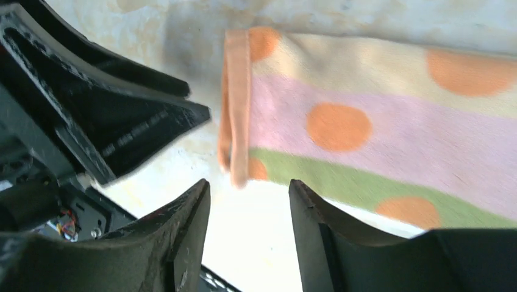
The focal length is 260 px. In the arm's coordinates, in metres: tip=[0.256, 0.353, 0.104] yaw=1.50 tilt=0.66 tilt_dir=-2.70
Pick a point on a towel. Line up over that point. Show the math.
Towel: at (374, 118)
Spot straight below the gripper: (284, 148)
Gap right in the image ≈ 0.064 m
Gap up in the image ≈ 0.031 m
Image right, in the arm's axes = (cos(yaw), sin(yaw)) = (cos(1.50), sin(1.50)) = (0.071, 0.997)
Image up, in the arm's axes = (-sin(yaw), cos(yaw)) = (-0.997, 0.071)
Move = gap right * image right + gap up * image up = 0.064 * (0.071, 0.997) + 0.031 * (-0.997, 0.071) = (-0.026, 0.066) m
Goal = tip + move = (0.256, 0.353) + (-0.026, 0.066) = (0.230, 0.419) m
Distance to move = sqrt((-0.026)^2 + 0.066^2) = 0.071 m
Lined up already (within 0.02 m)? 0.071 >= 0.02, so no
